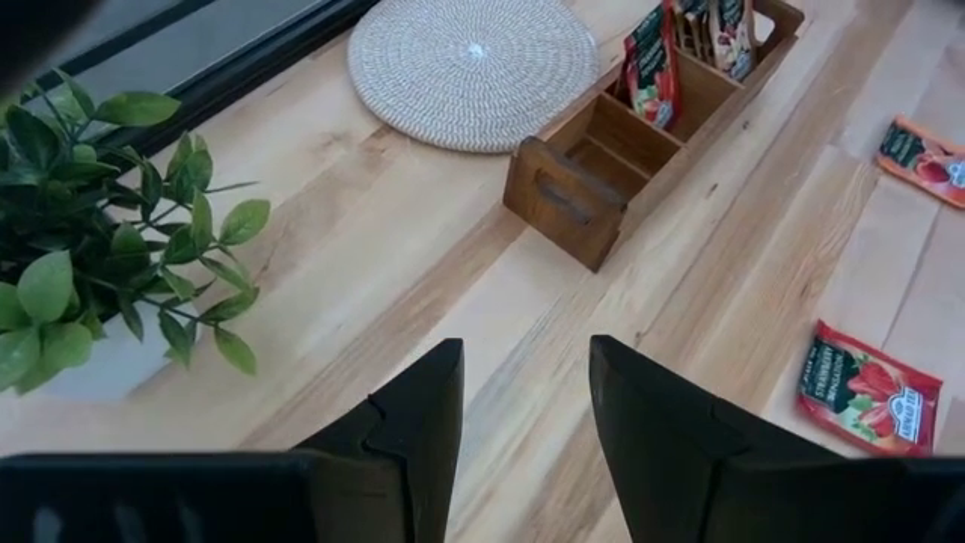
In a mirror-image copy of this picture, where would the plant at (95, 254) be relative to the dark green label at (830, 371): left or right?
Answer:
Right
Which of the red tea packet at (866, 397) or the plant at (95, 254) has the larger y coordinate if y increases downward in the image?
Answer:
The red tea packet
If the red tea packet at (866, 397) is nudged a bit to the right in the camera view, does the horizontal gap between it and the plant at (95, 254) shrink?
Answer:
No
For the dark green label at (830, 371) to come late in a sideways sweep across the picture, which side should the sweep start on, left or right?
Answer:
Left
